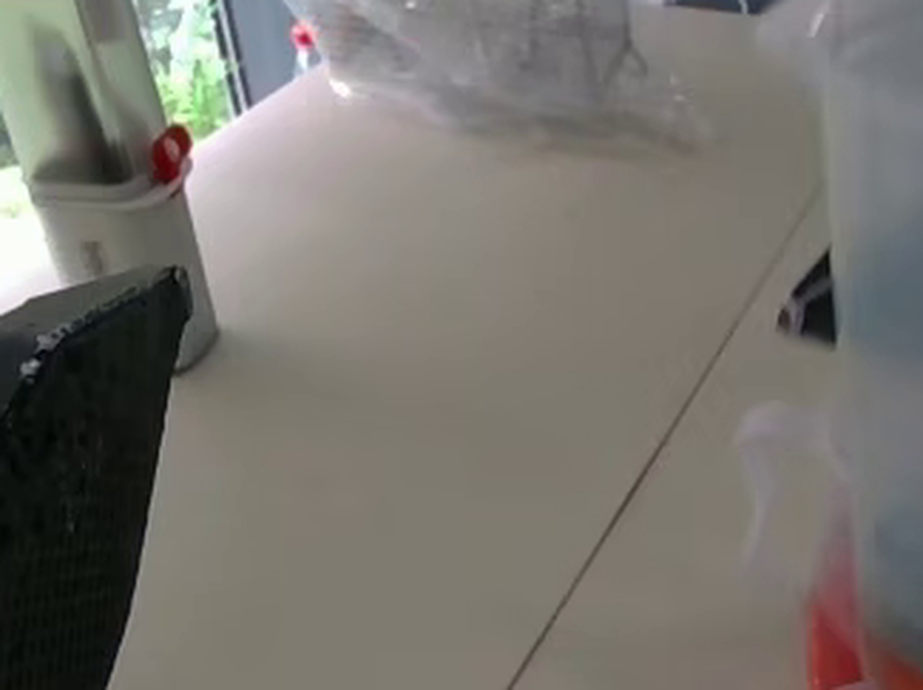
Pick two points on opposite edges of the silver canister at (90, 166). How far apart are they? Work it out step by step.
Real size ≈ 5.8 cm
Edge pixels: (29, 185), (151, 148)
Size in the image = sqrt((151 - 29)^2 + (185 - 148)^2) = 127 px
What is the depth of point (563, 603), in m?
0.398
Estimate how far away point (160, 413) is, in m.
0.094
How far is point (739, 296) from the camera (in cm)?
54.1
